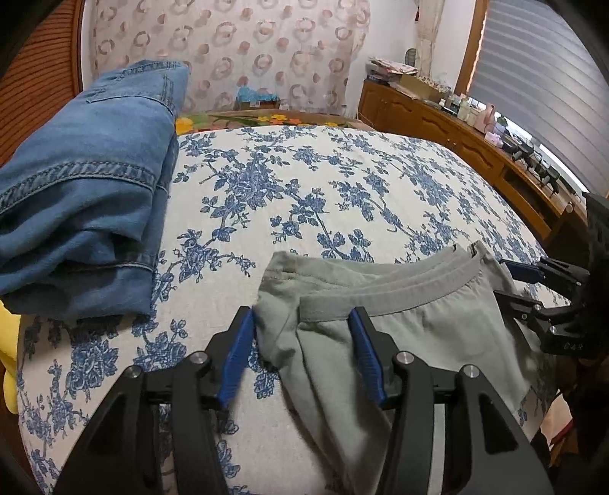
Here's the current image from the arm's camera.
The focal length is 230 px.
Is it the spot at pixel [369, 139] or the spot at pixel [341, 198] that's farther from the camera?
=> the spot at pixel [369, 139]
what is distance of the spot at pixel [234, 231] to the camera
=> around 16.6 centimetres
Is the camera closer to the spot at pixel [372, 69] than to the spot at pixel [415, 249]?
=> no
